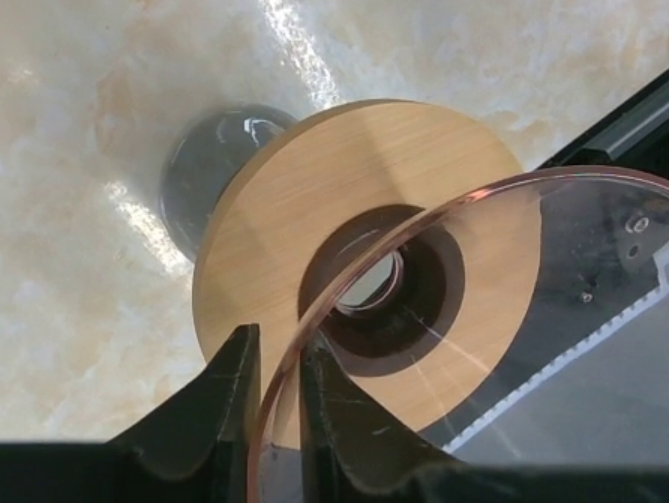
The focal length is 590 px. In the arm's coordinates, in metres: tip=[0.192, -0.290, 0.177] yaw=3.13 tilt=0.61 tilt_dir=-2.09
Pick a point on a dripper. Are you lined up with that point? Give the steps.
Dripper: pixel (542, 337)
Going straight down, the gripper lands at: (245, 304)
Offset right in the picture ~ 0.087 m
Offset up in the picture ~ -0.013 m
Picture right, in the arm's axes = (cos(yaw), sin(yaw)) = (cos(3.13), sin(3.13)) = (-1.000, 0.012)
Picture up, in the arm's axes = (-sin(yaw), cos(yaw)) = (-0.012, -1.000)
Move = offset right * picture right + offset up * picture up = 0.087 * (-1.000, 0.012) + (-0.013) * (-0.012, -1.000) = (-0.087, 0.014) m
New position = tip + move = (0.192, -0.290) + (-0.087, 0.014) = (0.105, -0.276) m
Distance to move = sqrt((-0.087)**2 + 0.014**2) = 0.088 m
Lined up (within 0.02 m)? 0.088 >= 0.02, so no
